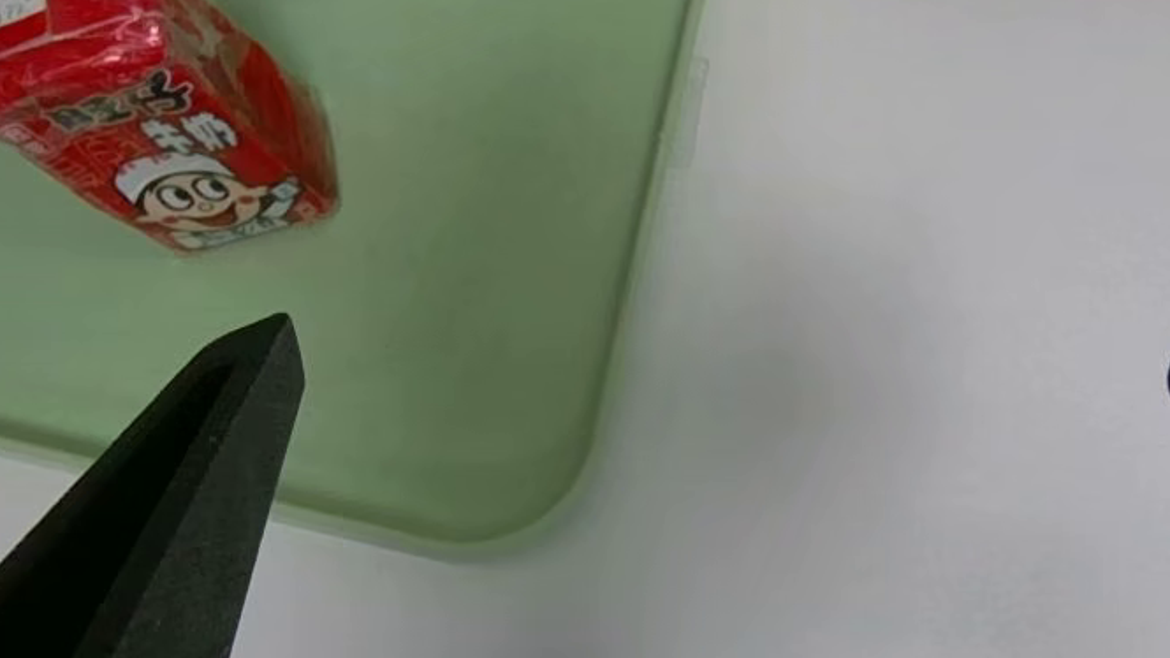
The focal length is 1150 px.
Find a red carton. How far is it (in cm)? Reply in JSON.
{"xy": [111, 78], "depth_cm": 22.7}
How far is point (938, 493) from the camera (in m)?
0.279
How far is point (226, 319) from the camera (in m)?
0.307
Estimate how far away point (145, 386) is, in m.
0.307
